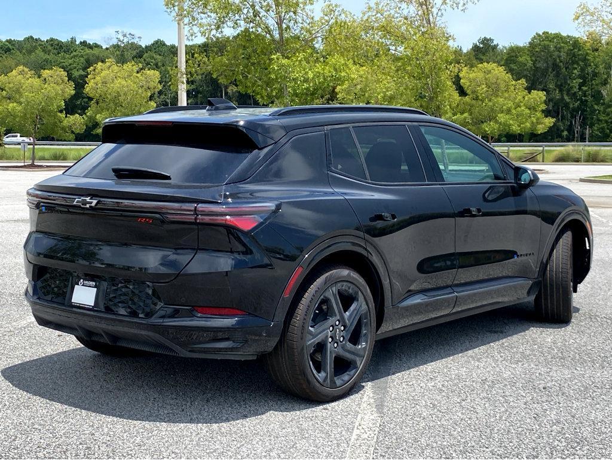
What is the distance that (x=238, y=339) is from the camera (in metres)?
4.22

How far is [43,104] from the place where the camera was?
157 ft

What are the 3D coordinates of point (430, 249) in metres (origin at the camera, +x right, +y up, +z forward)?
(0.82, -0.13, 5.31)

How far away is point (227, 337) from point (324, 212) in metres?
0.90

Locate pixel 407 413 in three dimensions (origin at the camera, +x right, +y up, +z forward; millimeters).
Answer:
(560, -1005, 4426)

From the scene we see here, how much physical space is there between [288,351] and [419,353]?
1.65 meters

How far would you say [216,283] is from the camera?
13.5 ft

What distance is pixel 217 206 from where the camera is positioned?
407 centimetres

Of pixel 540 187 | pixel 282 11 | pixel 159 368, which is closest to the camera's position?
pixel 159 368

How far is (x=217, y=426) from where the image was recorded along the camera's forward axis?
420 centimetres

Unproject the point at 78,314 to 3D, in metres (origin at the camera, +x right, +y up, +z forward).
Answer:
(-1.26, -0.47, 4.45)

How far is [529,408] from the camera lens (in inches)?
179

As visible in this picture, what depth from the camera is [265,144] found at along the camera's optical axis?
451 cm

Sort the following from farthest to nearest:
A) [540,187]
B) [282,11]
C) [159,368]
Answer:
1. [282,11]
2. [540,187]
3. [159,368]

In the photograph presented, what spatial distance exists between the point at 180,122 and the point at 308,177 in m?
0.80

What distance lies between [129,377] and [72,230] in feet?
3.61

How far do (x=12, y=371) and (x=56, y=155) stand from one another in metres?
49.4

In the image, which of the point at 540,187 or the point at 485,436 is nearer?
the point at 485,436

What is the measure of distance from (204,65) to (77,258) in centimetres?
2786

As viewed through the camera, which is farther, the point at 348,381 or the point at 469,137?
the point at 469,137

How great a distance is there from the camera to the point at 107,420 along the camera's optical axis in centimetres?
427

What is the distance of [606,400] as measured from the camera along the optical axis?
4.69m

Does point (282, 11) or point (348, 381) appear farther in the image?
point (282, 11)
